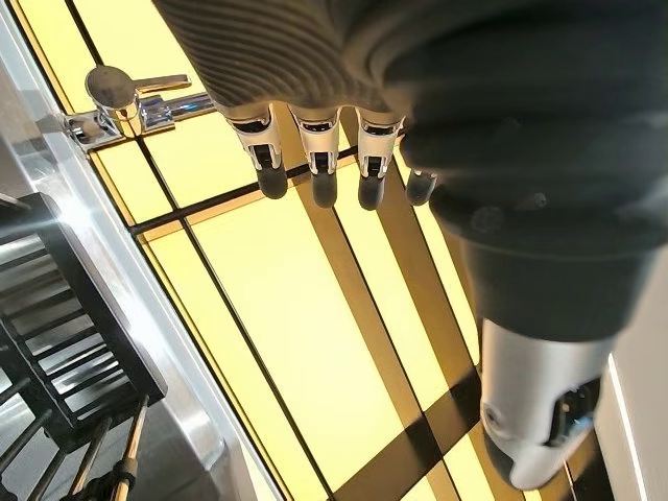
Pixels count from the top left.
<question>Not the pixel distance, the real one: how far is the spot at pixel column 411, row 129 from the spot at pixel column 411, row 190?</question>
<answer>roughly 11.9 centimeters</answer>
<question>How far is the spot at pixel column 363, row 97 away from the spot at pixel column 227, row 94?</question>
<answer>roughly 3.9 centimeters</answer>
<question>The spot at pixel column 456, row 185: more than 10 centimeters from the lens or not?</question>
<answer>nope</answer>
